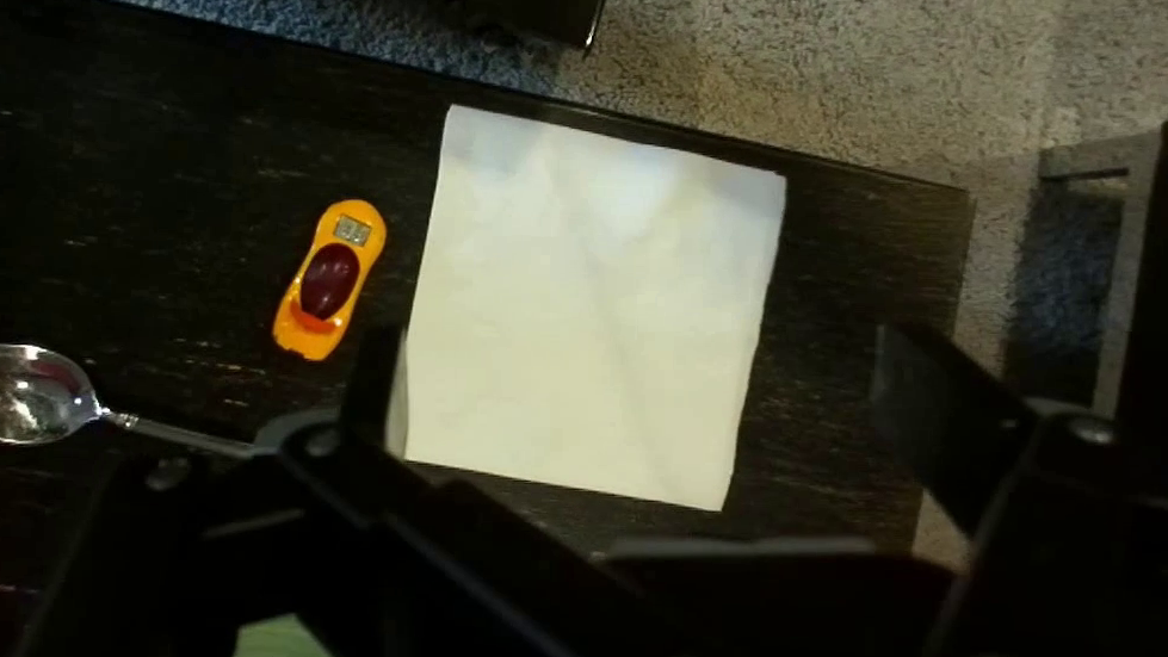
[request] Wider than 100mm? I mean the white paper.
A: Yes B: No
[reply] A
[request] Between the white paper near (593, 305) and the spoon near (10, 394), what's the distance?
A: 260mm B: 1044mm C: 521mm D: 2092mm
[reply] A
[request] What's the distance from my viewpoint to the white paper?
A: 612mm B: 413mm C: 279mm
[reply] B
